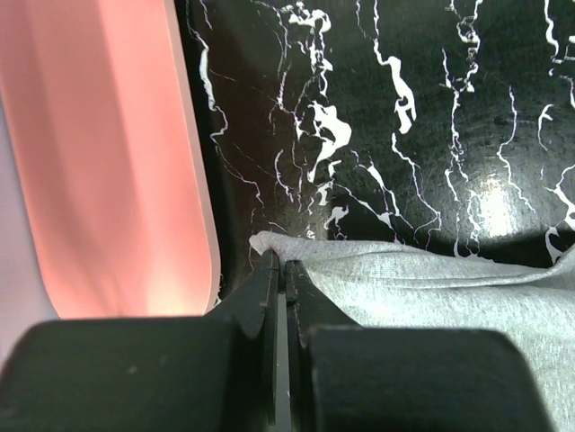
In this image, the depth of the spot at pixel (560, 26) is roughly 21 cm.
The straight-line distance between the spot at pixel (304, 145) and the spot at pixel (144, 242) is 15 cm.
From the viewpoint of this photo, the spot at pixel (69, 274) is 31 cm away.
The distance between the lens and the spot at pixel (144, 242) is 28 cm.
